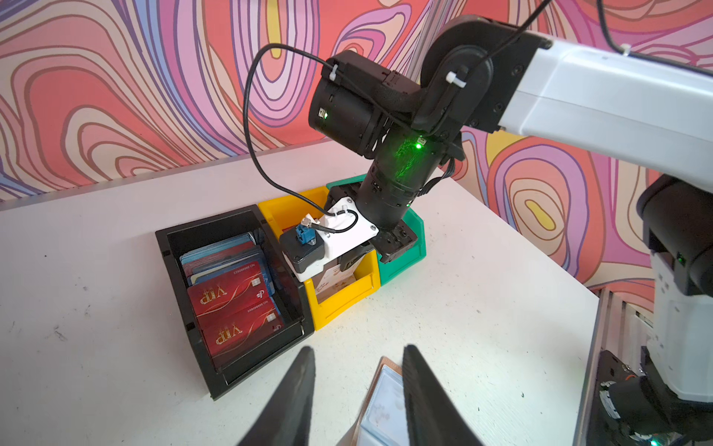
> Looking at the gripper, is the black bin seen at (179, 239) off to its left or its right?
left
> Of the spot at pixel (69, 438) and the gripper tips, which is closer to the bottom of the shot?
the spot at pixel (69, 438)
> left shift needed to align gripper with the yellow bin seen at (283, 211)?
yes
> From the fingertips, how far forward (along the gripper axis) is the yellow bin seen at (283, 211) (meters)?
0.300 m
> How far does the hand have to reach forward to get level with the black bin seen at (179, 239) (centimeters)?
20.9 cm
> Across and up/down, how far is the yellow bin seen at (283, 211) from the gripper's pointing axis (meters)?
left 0.119 m; down 0.081 m
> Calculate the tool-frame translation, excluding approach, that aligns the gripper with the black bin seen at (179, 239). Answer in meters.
left 0.226 m; down 0.075 m
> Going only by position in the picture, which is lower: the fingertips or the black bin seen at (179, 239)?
the fingertips
